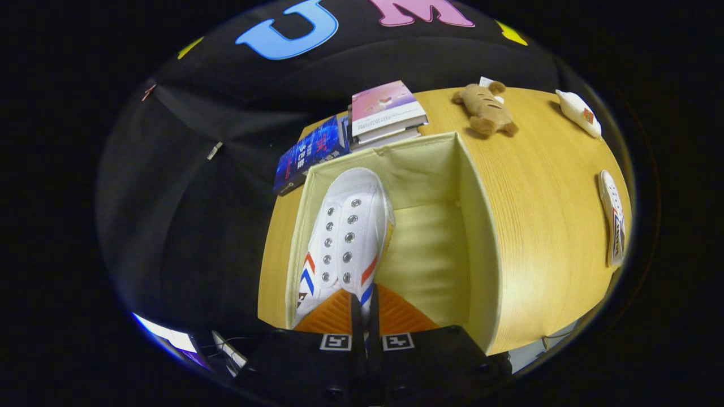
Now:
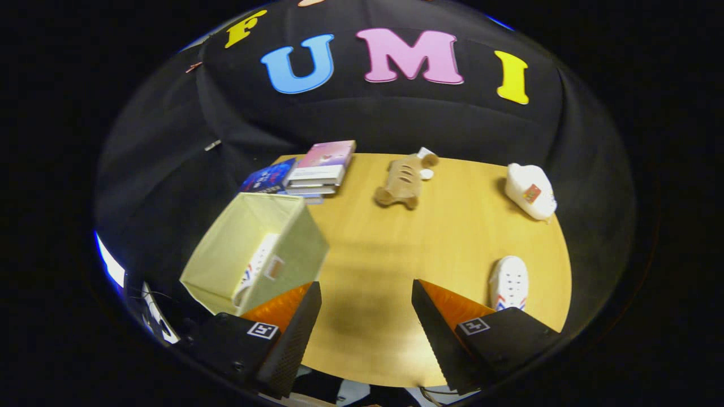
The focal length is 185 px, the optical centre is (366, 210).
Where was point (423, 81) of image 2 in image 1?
[441, 24]
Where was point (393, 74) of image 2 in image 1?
[410, 18]
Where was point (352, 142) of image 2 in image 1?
[400, 82]
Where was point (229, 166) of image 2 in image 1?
[244, 165]
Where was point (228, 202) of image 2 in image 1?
[261, 202]
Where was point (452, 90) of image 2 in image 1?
[469, 31]
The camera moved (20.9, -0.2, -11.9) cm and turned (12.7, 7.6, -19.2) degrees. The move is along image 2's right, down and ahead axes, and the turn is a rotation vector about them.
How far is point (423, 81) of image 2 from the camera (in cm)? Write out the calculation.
Match in image 1: (441, 24)
Lens distortion: too large to triangulate
Depth ≈ 48.5 cm
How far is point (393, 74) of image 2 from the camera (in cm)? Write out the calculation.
Match in image 1: (410, 18)
Lens distortion: too large to triangulate
Depth ≈ 48.8 cm
